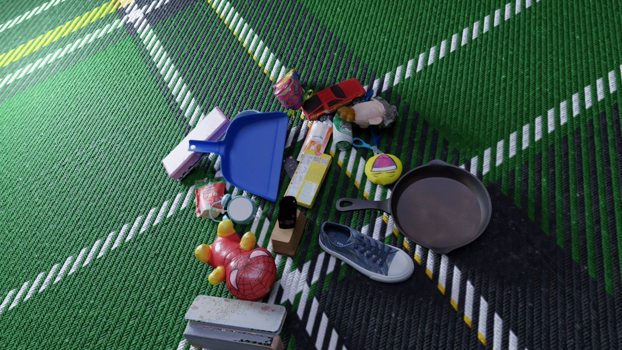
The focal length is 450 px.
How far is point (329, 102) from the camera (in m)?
1.269
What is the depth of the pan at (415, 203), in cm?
106.7
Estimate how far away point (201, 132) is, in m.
1.254
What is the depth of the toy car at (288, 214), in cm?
105.6
